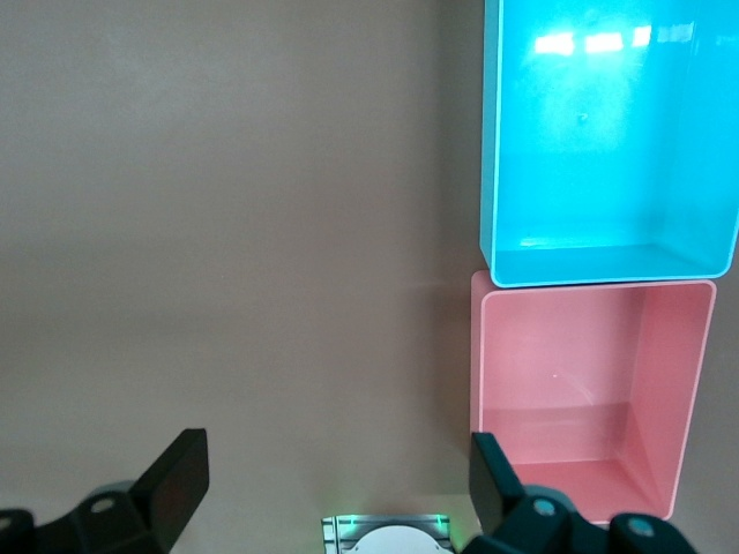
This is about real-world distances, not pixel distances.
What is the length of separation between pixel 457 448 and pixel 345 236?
346 mm

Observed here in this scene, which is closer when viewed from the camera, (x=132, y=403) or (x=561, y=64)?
(x=561, y=64)

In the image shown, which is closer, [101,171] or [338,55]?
[338,55]

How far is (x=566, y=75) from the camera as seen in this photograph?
1.576ft

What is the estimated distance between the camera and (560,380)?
1.971 ft

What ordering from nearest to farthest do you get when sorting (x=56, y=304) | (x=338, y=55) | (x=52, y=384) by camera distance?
(x=338, y=55)
(x=56, y=304)
(x=52, y=384)

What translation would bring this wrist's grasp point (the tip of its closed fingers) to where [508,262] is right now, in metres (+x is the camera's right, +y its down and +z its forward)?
(0.167, -0.078, 0.347)

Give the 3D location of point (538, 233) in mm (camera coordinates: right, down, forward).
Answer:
(201, -55, 539)

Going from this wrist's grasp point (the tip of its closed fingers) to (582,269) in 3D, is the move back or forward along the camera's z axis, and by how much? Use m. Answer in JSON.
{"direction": "forward", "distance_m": 0.314}

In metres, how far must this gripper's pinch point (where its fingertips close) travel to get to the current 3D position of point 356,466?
0.531

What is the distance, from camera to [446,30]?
46.5 centimetres

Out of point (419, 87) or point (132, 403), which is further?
point (132, 403)

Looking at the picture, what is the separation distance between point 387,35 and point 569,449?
23.39 inches

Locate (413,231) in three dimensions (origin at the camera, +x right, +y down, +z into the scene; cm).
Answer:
(5.0, -5.7, 53.5)

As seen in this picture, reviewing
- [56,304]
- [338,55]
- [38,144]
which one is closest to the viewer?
[338,55]

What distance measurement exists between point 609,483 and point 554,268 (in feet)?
1.135

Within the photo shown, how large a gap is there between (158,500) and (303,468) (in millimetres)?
581

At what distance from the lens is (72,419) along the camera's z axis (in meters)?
0.628

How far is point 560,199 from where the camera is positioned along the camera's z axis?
1.720 feet

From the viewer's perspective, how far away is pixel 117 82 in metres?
0.484

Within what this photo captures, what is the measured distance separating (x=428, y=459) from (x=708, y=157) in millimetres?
506

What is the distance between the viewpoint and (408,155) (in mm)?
506

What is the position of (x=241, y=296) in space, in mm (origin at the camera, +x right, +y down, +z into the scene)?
(-165, 22, 564)

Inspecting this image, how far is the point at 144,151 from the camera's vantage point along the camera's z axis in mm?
508

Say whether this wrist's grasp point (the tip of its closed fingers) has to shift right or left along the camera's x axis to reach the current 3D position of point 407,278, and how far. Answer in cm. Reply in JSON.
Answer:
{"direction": "right", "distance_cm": 5.4}

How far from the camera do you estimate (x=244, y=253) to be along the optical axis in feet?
1.790

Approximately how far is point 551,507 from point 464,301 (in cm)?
46.8
